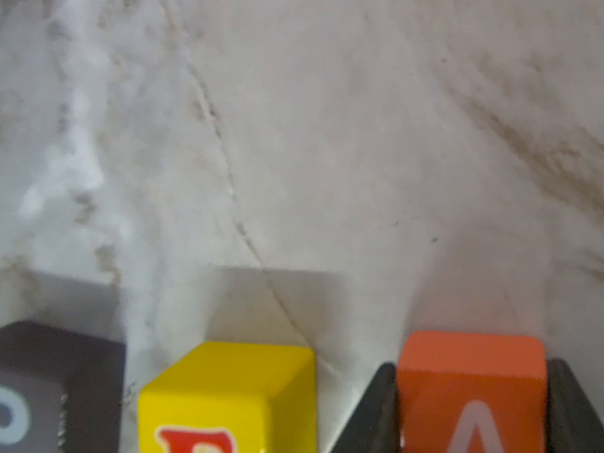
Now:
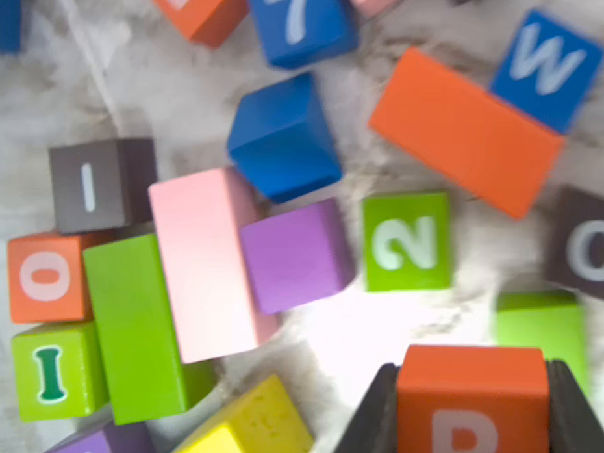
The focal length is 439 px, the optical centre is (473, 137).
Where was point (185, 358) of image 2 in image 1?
out of view
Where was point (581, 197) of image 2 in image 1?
out of view
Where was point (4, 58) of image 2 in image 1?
out of view
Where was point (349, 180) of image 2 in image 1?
out of view
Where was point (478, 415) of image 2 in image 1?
moved
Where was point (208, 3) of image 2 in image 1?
out of view
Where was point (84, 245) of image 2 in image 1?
out of view
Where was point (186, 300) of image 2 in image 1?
out of view
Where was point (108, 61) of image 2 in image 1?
out of view
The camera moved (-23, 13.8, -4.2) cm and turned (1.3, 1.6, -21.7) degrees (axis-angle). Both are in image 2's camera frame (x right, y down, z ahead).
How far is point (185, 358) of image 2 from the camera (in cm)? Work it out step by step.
In image 1: out of view, so can't triangulate
Depth by eye ≈ 15.1 cm
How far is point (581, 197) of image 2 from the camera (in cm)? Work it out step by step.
In image 1: out of view, so can't triangulate
Depth by eye ≈ 14.0 cm
